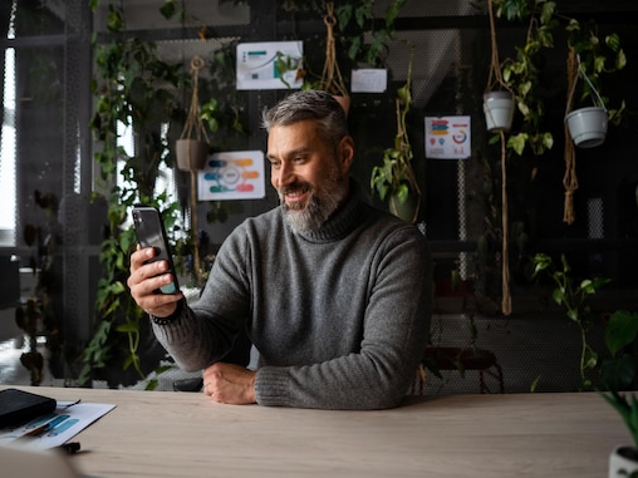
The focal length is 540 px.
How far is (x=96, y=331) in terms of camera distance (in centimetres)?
282

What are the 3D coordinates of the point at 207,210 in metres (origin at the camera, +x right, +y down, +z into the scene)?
(-0.57, -0.15, 2.73)

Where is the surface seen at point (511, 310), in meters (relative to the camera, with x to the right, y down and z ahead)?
(0.94, 0.35, 2.68)

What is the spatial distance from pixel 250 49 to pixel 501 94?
123cm

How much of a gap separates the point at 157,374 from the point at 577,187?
230cm

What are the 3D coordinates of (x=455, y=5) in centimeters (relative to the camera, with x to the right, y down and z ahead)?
(67, -115, 269)

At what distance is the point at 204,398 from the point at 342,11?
6.64ft

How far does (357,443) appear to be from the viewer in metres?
1.03

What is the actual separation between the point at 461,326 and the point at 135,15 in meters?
2.34

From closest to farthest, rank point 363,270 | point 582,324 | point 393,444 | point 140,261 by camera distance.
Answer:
point 393,444, point 140,261, point 363,270, point 582,324

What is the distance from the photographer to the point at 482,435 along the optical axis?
1079 mm

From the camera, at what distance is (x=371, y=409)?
1244 millimetres

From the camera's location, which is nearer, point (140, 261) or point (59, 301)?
point (140, 261)

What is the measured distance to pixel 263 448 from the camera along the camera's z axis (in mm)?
1000

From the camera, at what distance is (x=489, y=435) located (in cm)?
108

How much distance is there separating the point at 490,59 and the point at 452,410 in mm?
1991

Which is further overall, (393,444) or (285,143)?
(285,143)

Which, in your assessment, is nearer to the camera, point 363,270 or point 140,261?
point 140,261

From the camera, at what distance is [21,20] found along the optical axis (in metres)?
2.89

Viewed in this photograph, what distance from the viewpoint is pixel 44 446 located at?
3.32ft

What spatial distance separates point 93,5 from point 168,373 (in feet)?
6.28

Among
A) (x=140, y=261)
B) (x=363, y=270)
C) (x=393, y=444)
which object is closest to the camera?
(x=393, y=444)

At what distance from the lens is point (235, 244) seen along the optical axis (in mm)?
1771
